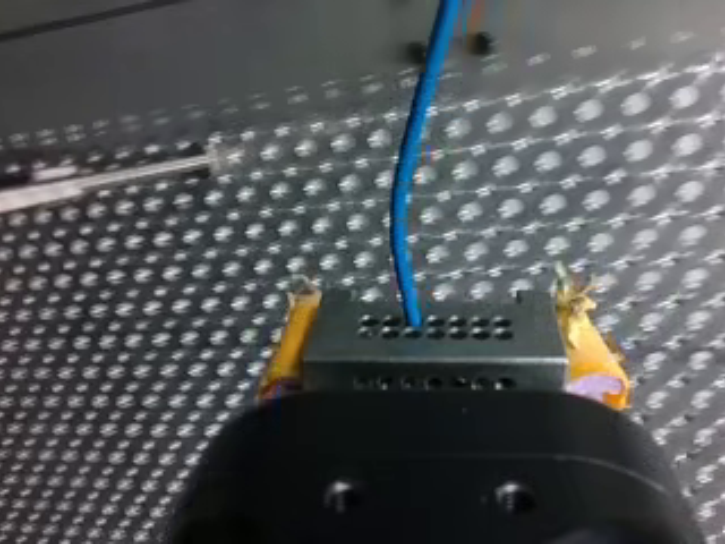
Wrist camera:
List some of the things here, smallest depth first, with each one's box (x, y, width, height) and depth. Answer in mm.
- small black screw: [494, 483, 43, 32], 77 mm
- small black screw: [324, 481, 38, 34], 77 mm
- small black screw: [469, 32, 27, 25], 309 mm

